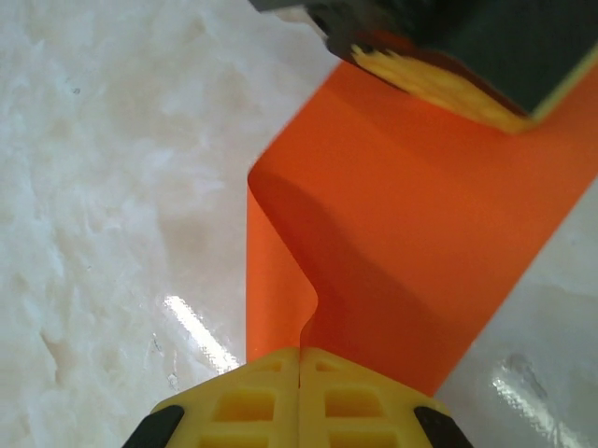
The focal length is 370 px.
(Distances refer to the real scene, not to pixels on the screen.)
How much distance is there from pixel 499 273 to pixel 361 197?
5.2cm

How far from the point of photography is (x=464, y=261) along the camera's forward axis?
12.1 centimetres

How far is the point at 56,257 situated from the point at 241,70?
0.12 meters

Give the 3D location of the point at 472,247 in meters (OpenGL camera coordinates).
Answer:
(0.057, -0.007, -0.121)

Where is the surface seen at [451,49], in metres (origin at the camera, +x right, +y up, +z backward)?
(0.029, 0.034, -0.069)

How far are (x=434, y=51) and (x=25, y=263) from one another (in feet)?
0.64

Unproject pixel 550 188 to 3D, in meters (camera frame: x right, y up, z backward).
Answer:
(0.081, 0.013, -0.117)

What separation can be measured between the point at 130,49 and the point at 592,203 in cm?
20.3

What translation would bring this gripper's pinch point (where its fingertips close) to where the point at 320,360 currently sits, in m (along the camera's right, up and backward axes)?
(0.004, 0.006, 0.012)

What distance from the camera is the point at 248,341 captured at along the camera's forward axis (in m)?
0.14

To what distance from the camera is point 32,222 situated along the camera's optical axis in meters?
0.18

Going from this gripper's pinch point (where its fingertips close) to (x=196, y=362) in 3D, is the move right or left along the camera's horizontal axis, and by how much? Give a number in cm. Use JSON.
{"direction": "left", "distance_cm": 4.0}

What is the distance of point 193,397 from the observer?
0.218 ft

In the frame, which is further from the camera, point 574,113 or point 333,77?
point 333,77

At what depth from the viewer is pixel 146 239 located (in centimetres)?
15.8

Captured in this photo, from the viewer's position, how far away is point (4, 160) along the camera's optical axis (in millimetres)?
189

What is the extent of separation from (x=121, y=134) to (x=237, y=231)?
7.8cm

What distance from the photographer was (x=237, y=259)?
14.5 cm

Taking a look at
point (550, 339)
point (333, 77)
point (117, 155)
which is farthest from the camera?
point (117, 155)

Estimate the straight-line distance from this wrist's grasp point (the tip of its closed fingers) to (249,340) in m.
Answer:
0.05

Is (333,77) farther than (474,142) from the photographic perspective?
Yes

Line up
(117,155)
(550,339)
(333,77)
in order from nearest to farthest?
(550,339), (333,77), (117,155)

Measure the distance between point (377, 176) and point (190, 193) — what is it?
78mm

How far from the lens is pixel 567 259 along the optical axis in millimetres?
114

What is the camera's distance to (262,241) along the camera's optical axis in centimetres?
14.3

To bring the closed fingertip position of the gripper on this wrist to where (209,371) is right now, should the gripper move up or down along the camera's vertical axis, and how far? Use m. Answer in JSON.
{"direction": "down", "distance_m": 0.020}

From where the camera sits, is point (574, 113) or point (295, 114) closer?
point (574, 113)
